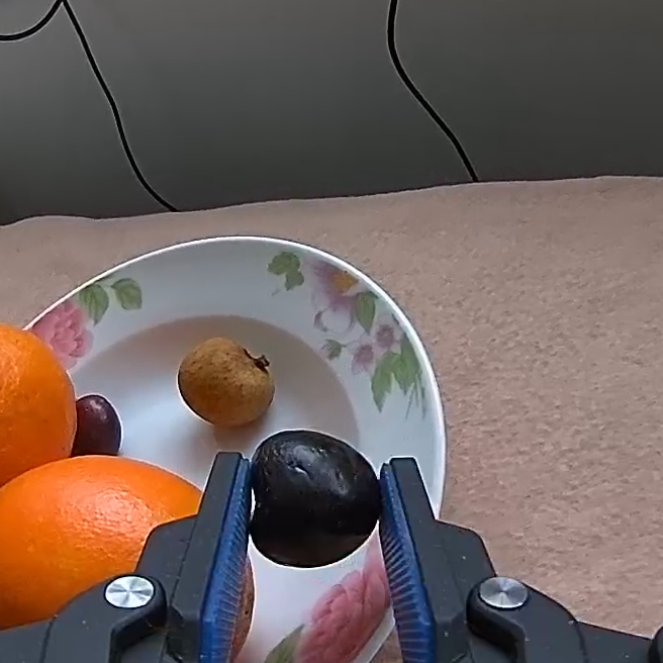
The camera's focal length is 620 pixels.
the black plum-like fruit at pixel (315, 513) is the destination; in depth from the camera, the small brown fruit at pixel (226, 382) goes closer
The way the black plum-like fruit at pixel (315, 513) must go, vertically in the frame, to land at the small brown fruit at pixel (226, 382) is up.
